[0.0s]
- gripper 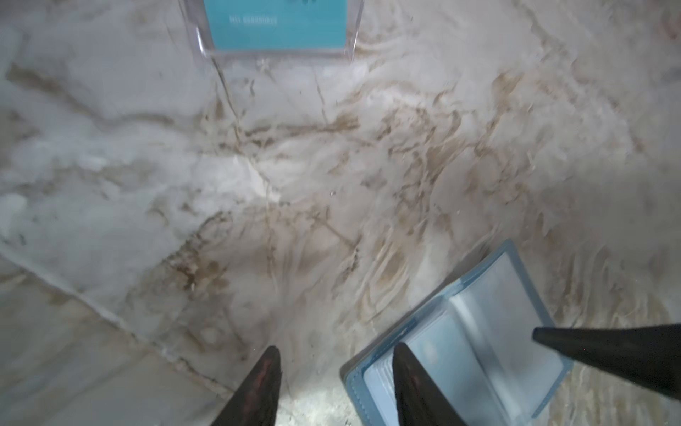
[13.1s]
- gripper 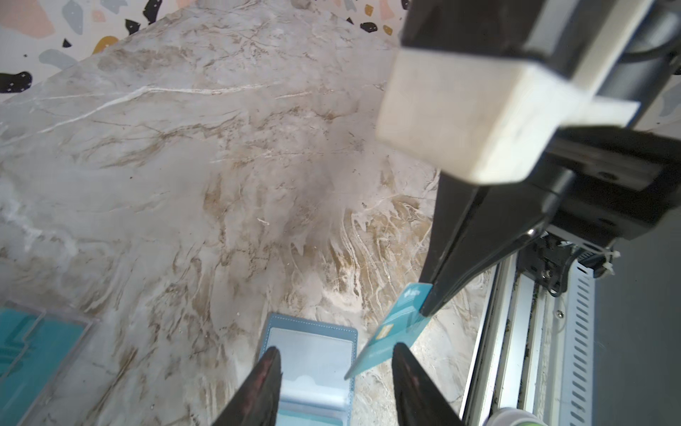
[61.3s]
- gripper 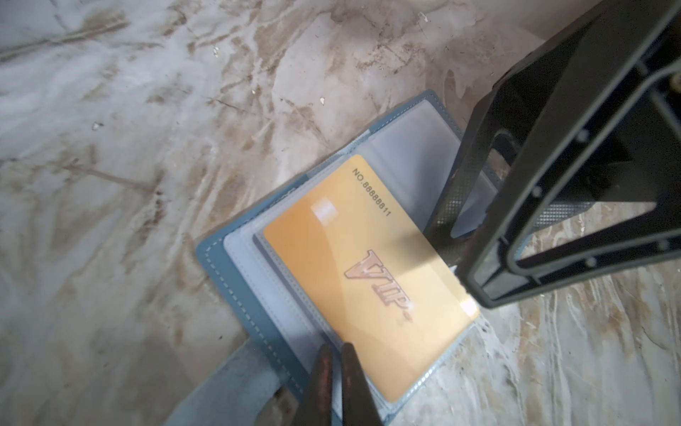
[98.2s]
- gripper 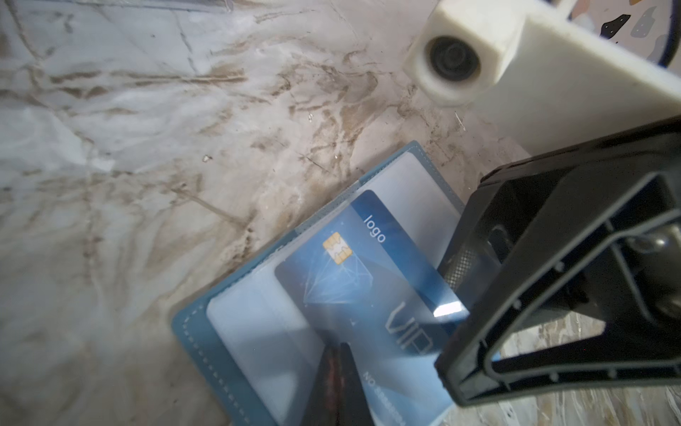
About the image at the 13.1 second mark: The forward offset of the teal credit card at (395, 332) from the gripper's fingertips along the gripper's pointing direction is 2.9 centimetres.
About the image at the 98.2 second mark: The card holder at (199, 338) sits 8.7 centimetres from the camera.
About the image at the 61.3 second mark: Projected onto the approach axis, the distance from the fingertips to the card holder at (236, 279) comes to 1.6 centimetres.
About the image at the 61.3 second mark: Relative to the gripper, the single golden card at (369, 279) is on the right.
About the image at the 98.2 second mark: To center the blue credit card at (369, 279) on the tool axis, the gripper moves 1.5 centimetres right and 2.2 centimetres up.
